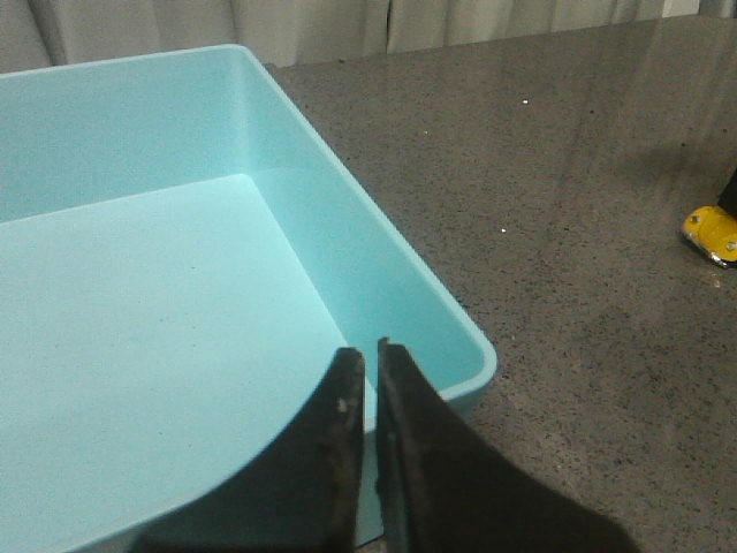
- Is the spot at (430, 505) less than 2.5 cm out from the lens?
- no
- I want to know how far the spot at (480, 431) is from the spot at (462, 325).
- 11.1 cm
- Is it the spot at (525, 310) or the spot at (462, 325) that's closer to the camera?
- the spot at (462, 325)
